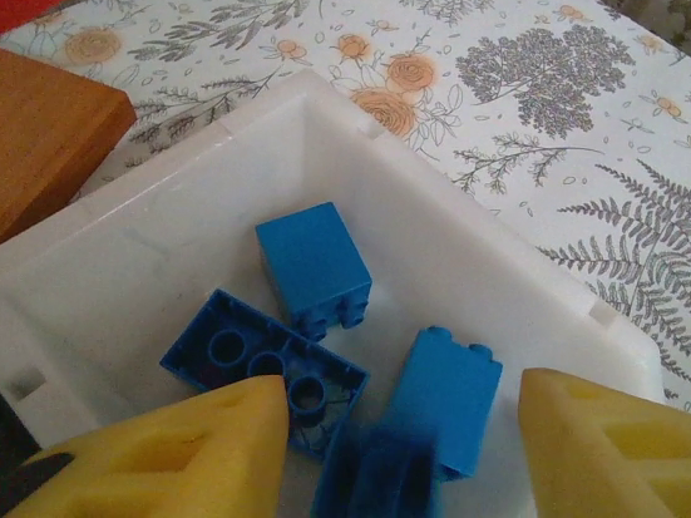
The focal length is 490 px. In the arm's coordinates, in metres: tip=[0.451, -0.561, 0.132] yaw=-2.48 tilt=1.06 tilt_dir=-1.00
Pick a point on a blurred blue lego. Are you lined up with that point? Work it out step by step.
Blurred blue lego: pixel (371, 474)
Where the gripper would land, going straight down: (370, 450)
Offset right in the image ≈ 0.000 m
Offset up in the image ≈ -0.006 m
Image right, in the arm's axes = (cos(yaw), sin(yaw)) = (cos(-2.48), sin(-2.48)) = (-0.789, -0.614)
Image up, in the arm's axes = (-sin(yaw), cos(yaw)) = (0.614, -0.789)
Move = offset right × image right + offset up × image up = 0.000 × (-0.789, -0.614) + (-0.006) × (0.614, -0.789) = (-0.004, 0.005) m
New position = tip + move = (0.451, -0.561) + (-0.004, 0.005) = (0.447, -0.556) m
Length of the move = √((-0.004)² + 0.005²) = 0.006 m
Lined up (within 0.02 m)? 0.006 < 0.02, so yes
